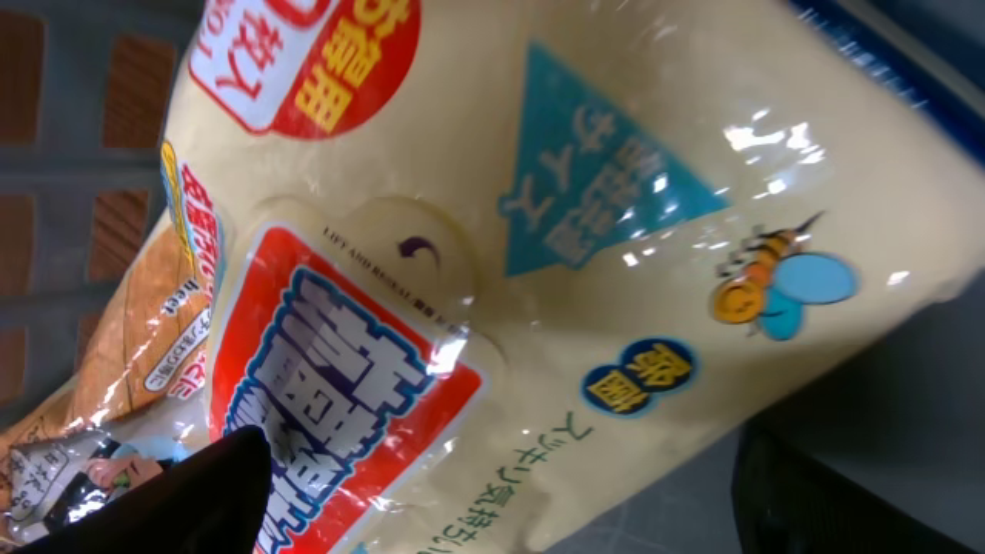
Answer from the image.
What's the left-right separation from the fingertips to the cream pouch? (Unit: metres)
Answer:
Right by 0.019m
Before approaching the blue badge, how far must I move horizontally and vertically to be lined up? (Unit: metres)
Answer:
Right by 0.024m and up by 0.022m
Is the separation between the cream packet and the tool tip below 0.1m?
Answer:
Yes
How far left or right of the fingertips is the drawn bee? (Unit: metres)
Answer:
Right by 0.041m
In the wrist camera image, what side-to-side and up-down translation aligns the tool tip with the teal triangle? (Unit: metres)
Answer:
Right by 0.015m and up by 0.056m
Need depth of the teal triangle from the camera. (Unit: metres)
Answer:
About 0.067m
